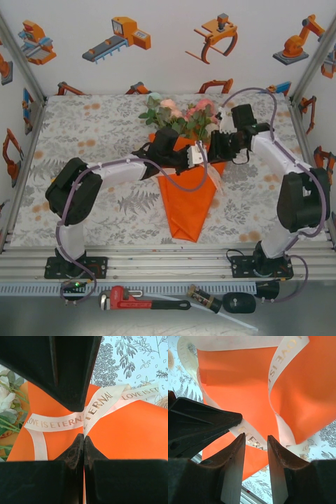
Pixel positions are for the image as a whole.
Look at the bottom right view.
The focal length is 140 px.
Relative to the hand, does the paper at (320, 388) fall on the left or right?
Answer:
right
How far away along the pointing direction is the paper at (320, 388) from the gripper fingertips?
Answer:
about 0.053 meters
